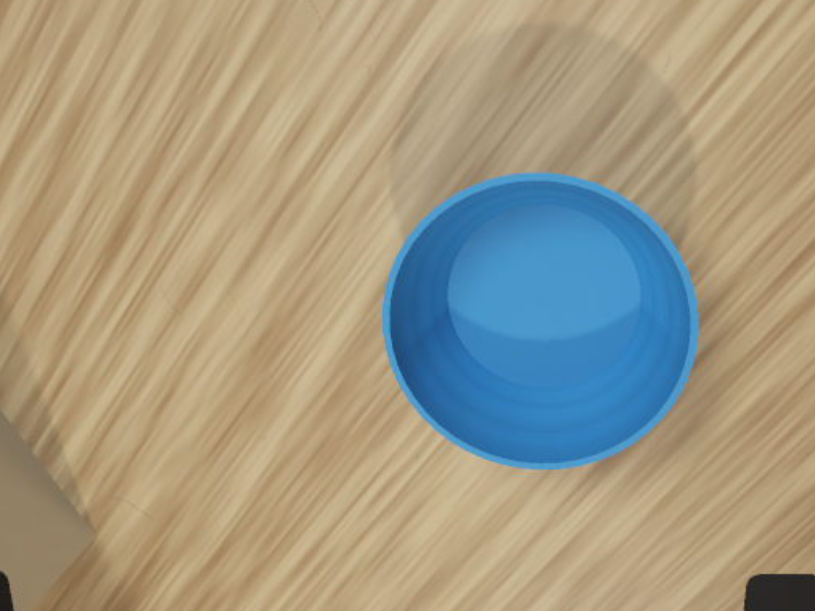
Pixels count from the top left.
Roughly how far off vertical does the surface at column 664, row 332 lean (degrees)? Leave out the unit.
27
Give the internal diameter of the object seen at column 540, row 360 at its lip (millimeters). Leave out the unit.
54
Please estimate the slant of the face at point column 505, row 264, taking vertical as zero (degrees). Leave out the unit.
90
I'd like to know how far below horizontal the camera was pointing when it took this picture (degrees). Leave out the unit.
68
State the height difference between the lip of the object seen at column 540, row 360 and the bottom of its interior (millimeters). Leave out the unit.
17
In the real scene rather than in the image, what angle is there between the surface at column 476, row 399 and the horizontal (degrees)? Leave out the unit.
61
